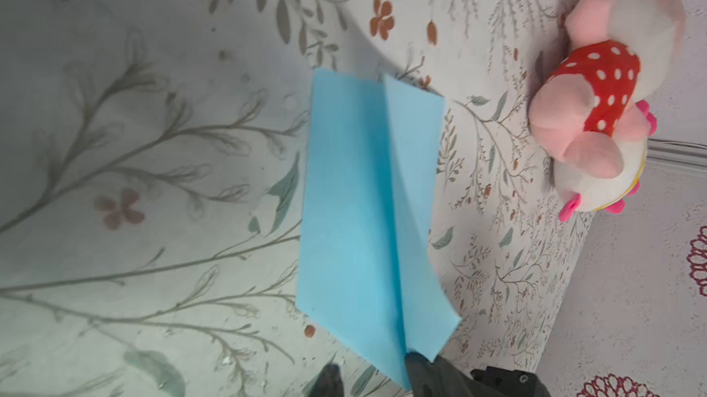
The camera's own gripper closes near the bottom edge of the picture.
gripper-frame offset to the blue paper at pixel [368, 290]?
left: 1.2 centimeters / down: 4.4 centimeters / forward: 8.7 centimeters

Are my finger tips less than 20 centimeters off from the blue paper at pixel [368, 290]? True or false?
true

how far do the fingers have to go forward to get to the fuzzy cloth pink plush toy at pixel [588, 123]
about 20.3 centimeters

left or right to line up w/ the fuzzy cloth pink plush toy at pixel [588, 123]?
right

